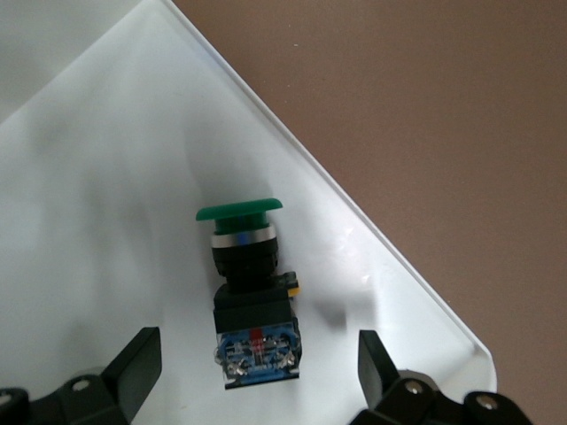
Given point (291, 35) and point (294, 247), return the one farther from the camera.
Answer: point (291, 35)
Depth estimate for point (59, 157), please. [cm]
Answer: 17.1
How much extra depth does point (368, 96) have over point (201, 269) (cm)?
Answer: 7.0
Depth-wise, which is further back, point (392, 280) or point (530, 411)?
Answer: point (530, 411)
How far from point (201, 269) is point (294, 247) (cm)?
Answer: 4.9
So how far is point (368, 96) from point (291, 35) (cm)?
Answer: 7.1
